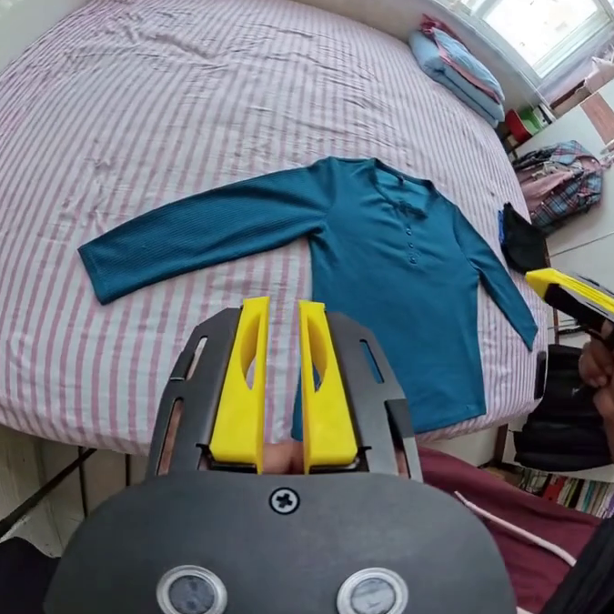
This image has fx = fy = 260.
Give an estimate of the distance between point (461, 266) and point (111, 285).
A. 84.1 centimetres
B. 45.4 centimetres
A
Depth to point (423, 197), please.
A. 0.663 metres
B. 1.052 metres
A
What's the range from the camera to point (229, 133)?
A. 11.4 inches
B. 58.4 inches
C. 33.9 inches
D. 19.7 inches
D
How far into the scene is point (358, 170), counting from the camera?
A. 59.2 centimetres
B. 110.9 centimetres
A
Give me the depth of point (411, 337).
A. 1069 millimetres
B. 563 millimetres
B
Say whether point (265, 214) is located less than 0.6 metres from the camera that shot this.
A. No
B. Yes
B
